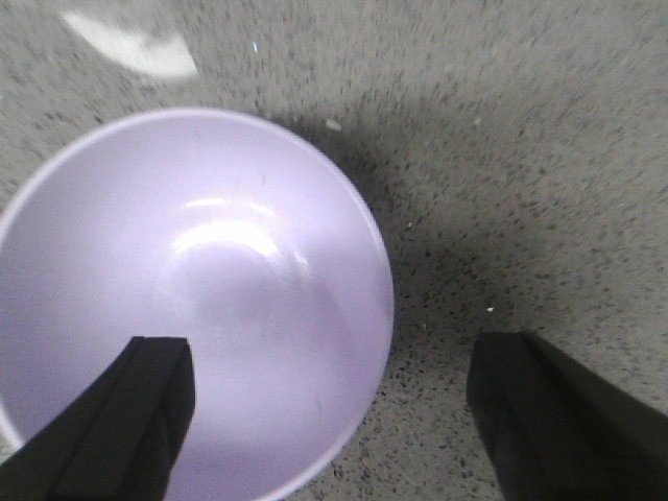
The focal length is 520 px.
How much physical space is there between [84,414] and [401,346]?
169 millimetres

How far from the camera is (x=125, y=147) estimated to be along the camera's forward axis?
0.186 m

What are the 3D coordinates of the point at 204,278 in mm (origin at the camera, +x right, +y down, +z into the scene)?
(-55, 19, 217)

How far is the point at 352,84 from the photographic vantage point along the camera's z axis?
25.0cm

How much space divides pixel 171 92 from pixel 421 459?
0.201 meters

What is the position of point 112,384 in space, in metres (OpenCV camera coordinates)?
(-0.038, 0.026, 0.089)

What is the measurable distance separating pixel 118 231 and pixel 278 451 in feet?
0.332

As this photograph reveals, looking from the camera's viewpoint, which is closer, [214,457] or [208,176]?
[214,457]

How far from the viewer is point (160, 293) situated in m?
0.213

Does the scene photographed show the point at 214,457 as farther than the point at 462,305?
No

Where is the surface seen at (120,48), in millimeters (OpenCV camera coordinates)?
(-102, -88, 248)

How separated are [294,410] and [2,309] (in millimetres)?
103

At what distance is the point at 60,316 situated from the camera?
0.184 metres

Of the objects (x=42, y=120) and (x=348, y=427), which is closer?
(x=348, y=427)

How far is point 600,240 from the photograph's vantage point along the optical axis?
24.6 centimetres

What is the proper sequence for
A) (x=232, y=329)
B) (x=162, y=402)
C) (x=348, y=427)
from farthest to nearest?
(x=232, y=329) > (x=348, y=427) > (x=162, y=402)

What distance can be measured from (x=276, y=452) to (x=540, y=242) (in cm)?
15.1

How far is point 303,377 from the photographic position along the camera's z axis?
20.1cm

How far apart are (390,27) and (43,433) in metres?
0.233

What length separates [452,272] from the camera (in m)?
0.240

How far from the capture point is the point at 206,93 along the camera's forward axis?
24.5 cm

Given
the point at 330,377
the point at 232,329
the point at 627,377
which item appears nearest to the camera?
the point at 330,377

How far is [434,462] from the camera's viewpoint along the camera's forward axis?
22.7cm
